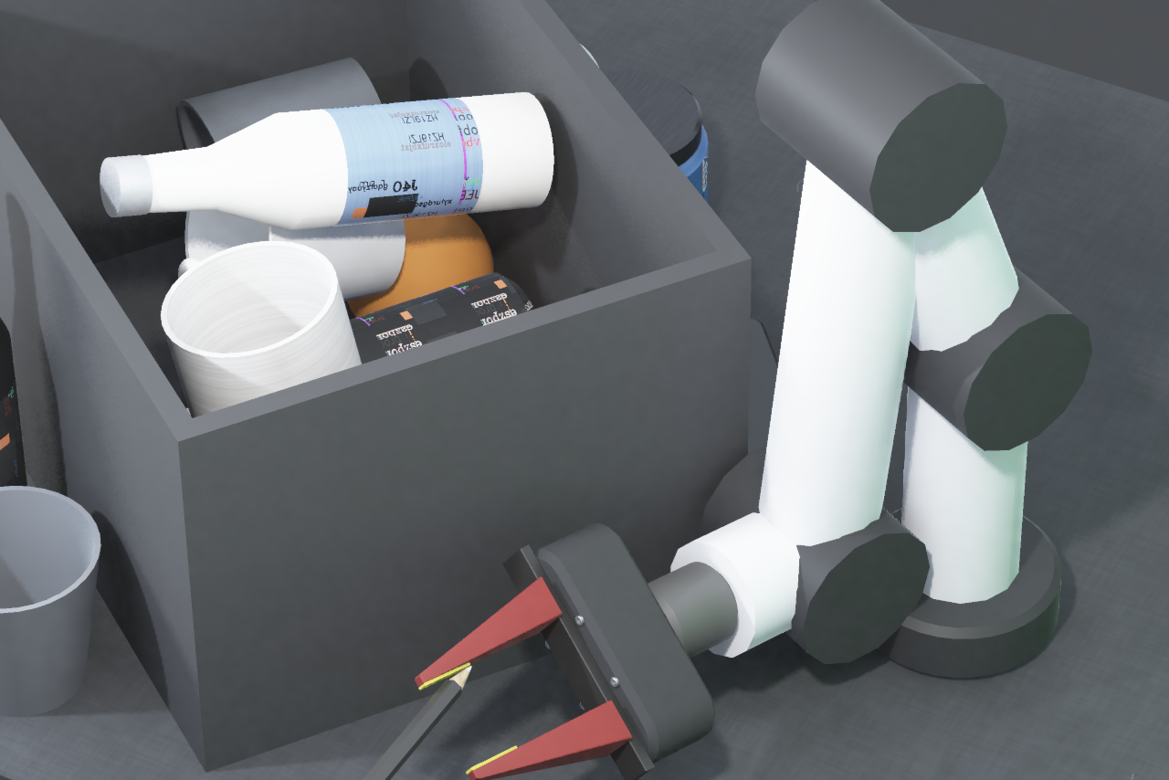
Q: Pixel (678, 75) farther than the bottle seen at (352, 165) by?
A) 0.37 metres B) 0.67 metres
A: A
Q: Find the distance between pixel (298, 11) and the camera.
A) 12.08 metres B) 2.66 metres C) 4.40 metres D) 7.29 metres
A: B
Q: Please tell me the depth of pixel (86, 500) as seen from the camera.
A) 2.47 metres B) 10.41 metres C) 1.21 metres D) 5.08 metres
A: A
Q: what depth is pixel (965, 184) at
A) 2.23 metres B) 1.05 metres C) 1.53 metres
A: A
Q: Which of pixel (1005, 56) and pixel (1072, 705) is the camera farther from?
A) pixel (1005, 56) B) pixel (1072, 705)
A: A
Q: depth of pixel (393, 68)
A) 2.72 metres B) 4.33 metres
A: A
Q: How far apart, point to point, are the bottle seen at (352, 165) and pixel (86, 500)?
A) 0.22 metres B) 0.31 metres C) 0.60 metres D) 0.43 metres
A: A
